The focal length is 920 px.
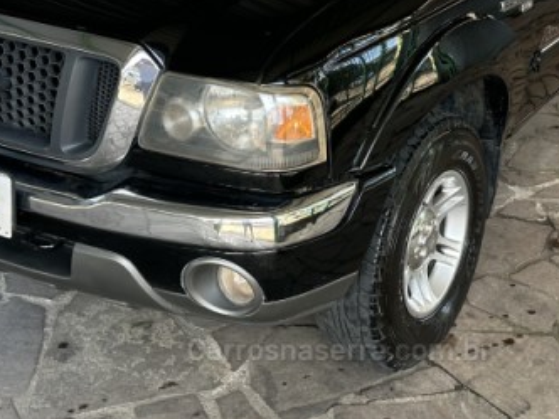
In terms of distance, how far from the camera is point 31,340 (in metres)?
3.03

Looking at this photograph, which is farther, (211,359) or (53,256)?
(211,359)

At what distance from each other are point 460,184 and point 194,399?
40.6 inches

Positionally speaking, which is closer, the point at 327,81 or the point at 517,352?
the point at 327,81

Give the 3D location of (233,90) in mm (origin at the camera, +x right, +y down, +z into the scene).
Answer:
(-105, -274, 2103)

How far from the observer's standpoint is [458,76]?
8.36 ft

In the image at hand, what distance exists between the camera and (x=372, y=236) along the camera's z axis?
96.0 inches

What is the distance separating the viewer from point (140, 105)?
2.15m

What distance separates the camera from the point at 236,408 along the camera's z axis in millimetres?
2756

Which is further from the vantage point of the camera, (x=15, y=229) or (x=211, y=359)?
(x=211, y=359)

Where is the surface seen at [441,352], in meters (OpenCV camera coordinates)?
(0.53, 0.46, 3.01)

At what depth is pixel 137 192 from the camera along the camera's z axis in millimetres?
2199

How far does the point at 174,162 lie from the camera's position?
2191 mm

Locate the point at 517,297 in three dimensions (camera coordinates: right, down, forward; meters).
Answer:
(0.85, 0.31, 3.30)

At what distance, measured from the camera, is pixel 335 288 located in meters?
2.38

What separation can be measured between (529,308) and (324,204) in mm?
1332

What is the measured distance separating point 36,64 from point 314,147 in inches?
28.2

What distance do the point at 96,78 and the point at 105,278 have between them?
19.5 inches

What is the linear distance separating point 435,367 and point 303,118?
115 centimetres

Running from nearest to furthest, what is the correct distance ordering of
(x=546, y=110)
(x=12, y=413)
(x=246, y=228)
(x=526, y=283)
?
(x=246, y=228), (x=12, y=413), (x=526, y=283), (x=546, y=110)

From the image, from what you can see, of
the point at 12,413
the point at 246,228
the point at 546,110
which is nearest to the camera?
the point at 246,228

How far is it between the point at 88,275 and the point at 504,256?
1795 mm

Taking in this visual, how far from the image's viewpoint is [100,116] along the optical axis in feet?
7.29
